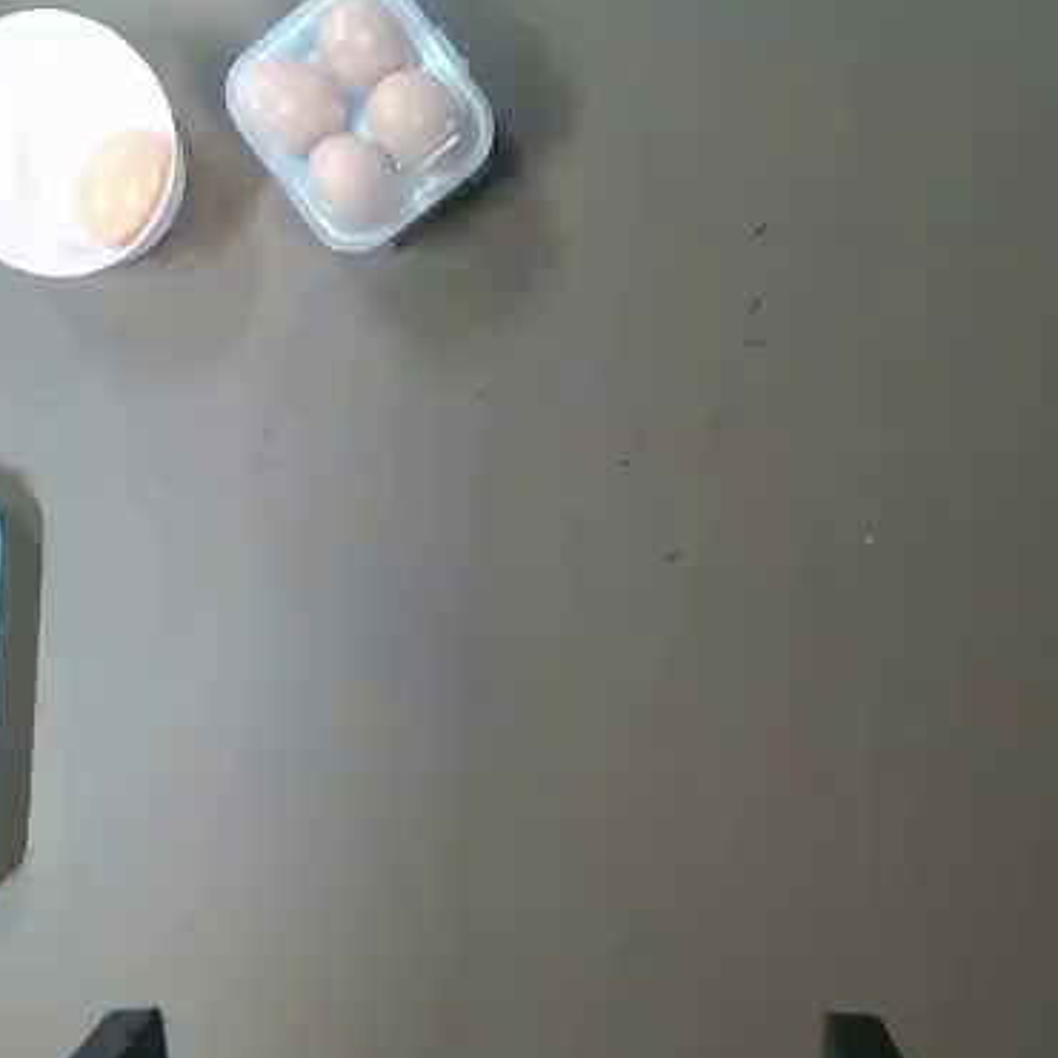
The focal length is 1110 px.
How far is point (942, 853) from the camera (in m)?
0.61
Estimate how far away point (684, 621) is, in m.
0.59
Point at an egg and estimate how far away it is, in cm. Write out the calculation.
Position in the image: (361, 35)
Edges: (325, 59), (397, 18)
Span in pixels = √((397 - 325)² + (59 - 18)²) = 83 px
Physical span ≈ 3.7 cm
Depth = focal length × physical span / span in pixels = 1110 × 3.7 / 83 = 49.5 cm
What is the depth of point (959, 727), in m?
0.60
